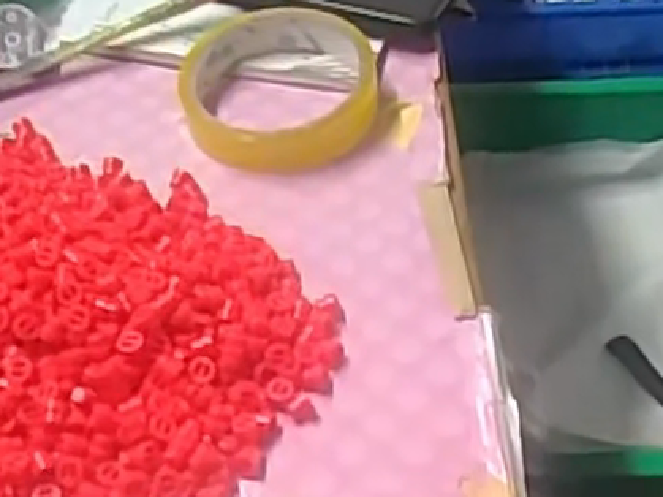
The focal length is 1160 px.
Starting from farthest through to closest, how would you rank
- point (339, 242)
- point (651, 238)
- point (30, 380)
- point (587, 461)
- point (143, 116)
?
point (651, 238)
point (587, 461)
point (143, 116)
point (339, 242)
point (30, 380)

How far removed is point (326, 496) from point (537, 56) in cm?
87.0

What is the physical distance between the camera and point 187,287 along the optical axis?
0.443m

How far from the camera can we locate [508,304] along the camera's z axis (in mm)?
819

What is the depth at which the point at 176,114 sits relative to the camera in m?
0.548

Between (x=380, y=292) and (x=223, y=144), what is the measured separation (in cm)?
10.6

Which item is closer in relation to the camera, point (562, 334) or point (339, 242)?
point (339, 242)

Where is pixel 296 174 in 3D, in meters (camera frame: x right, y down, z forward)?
(-0.015, -0.033, 0.515)

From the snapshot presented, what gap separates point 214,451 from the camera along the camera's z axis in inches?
15.81

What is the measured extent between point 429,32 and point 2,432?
29.4 centimetres

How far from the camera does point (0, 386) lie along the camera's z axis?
0.413 m

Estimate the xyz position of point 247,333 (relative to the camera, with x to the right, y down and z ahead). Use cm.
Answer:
(-3.1, 3.1, 43.0)

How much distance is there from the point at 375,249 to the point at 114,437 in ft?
0.446

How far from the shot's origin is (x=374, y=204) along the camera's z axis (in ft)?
1.622

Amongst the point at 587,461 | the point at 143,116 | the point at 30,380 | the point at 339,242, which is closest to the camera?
the point at 30,380

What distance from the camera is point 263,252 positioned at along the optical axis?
469 mm

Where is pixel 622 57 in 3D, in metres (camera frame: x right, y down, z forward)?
(0.304, -0.199, 1.194)

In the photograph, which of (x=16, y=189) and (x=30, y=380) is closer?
(x=30, y=380)

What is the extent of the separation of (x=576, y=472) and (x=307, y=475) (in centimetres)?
30.4

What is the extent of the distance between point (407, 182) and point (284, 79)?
105mm

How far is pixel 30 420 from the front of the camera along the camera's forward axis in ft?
1.332

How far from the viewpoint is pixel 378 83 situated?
561 millimetres

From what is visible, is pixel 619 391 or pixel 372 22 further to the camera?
pixel 619 391
